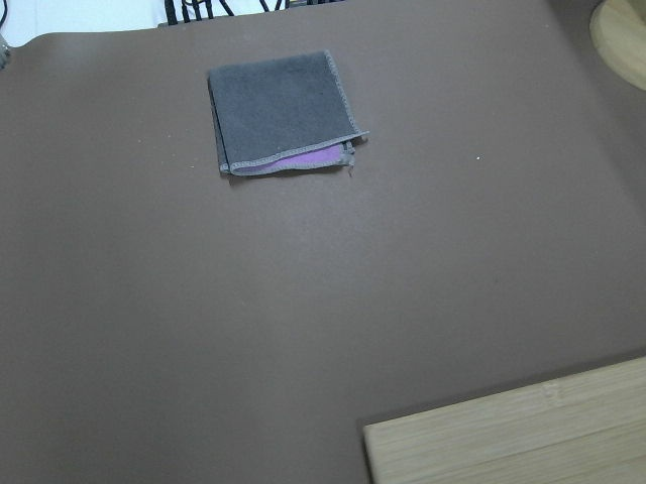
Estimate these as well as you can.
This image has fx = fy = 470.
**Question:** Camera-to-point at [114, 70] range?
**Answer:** approx. 460 mm

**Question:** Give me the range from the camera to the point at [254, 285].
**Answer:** approx. 383 mm

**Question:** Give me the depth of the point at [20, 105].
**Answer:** approx. 437 mm

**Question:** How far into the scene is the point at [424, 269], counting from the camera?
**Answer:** approx. 399 mm

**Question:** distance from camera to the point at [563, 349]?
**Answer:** approx. 379 mm

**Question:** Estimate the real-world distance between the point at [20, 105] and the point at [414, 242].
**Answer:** approx. 387 mm

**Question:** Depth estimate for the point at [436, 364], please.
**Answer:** approx. 368 mm

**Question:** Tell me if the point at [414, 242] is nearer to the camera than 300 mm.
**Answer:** no

